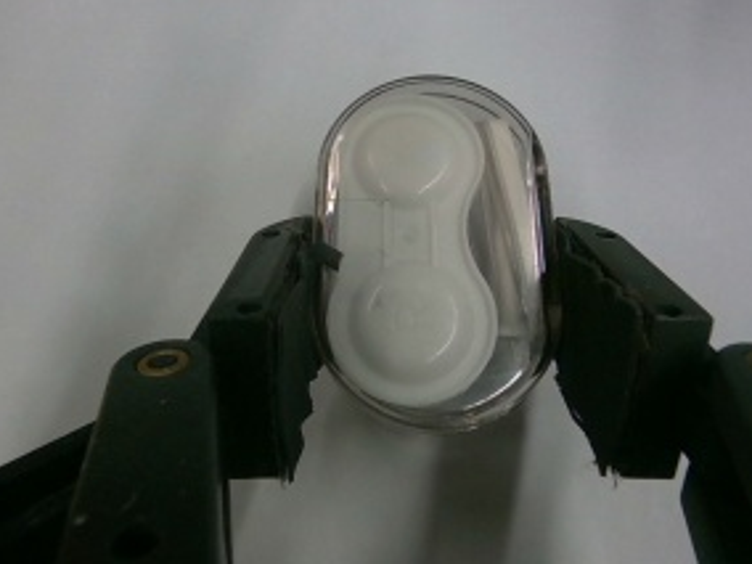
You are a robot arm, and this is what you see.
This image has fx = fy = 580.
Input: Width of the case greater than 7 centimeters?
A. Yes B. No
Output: B
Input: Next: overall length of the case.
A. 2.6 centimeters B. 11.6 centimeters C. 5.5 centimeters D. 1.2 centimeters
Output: C
